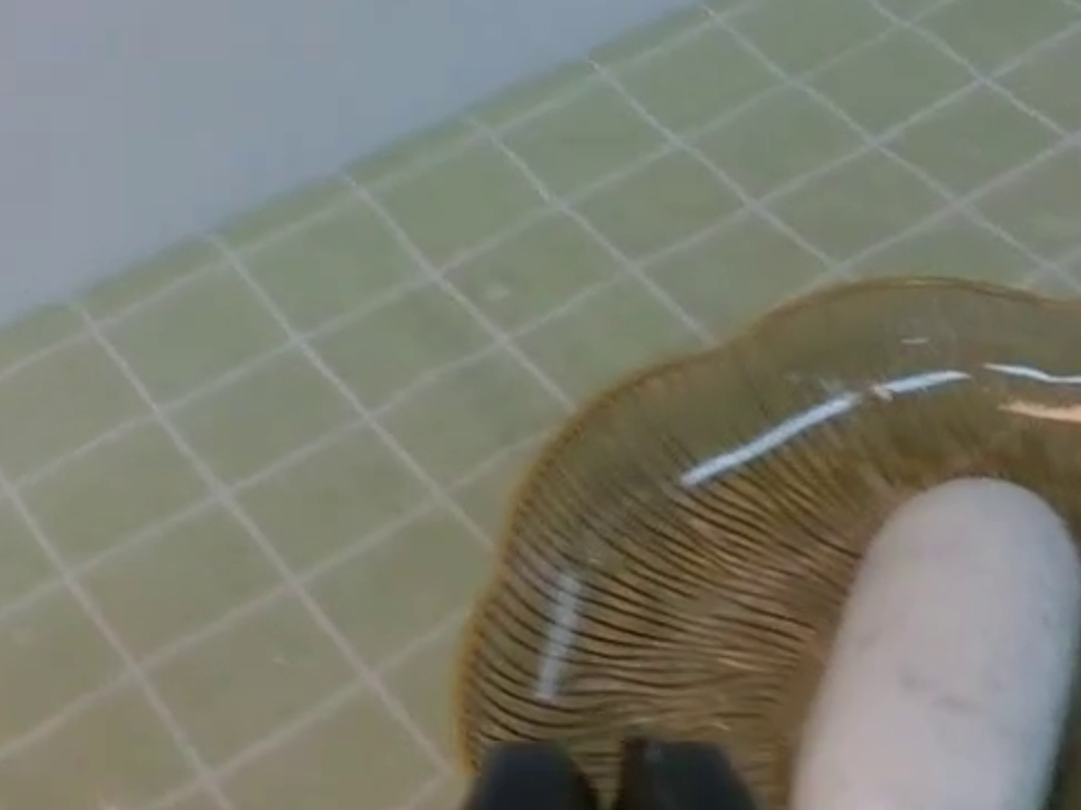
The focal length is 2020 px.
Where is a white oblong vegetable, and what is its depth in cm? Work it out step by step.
Pixel: (925, 759)
Edges: (822, 681), (1060, 744)
Apparent span = sqrt((1060 - 822)^2 + (744 - 681)^2) = 246 px
Real span: about 5.2 cm
Distance = focal length * real span / apparent span = 2020 * 5.2 / 246 = 42.7 cm
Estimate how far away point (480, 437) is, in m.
0.558
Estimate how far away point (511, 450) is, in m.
0.553
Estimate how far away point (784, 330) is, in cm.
52.0
